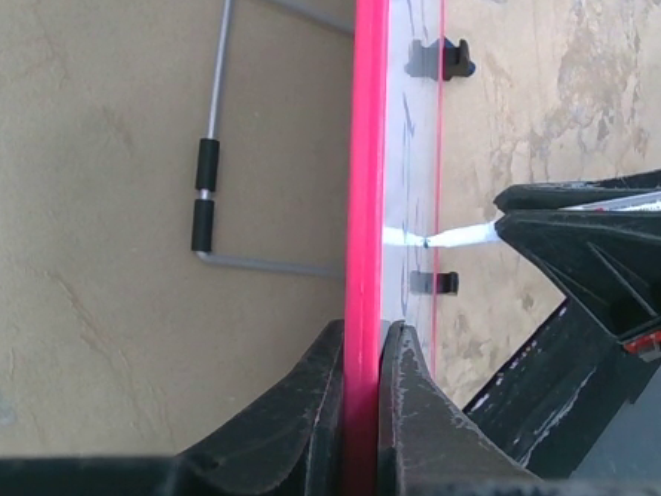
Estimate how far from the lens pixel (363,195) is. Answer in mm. About 112 mm
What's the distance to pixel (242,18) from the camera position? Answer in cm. About 35.7 cm
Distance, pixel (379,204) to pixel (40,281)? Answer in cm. About 23.3 cm
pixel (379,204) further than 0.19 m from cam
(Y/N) N
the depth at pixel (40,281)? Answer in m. About 0.300 m
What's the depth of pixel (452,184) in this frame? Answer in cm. About 44.1 cm
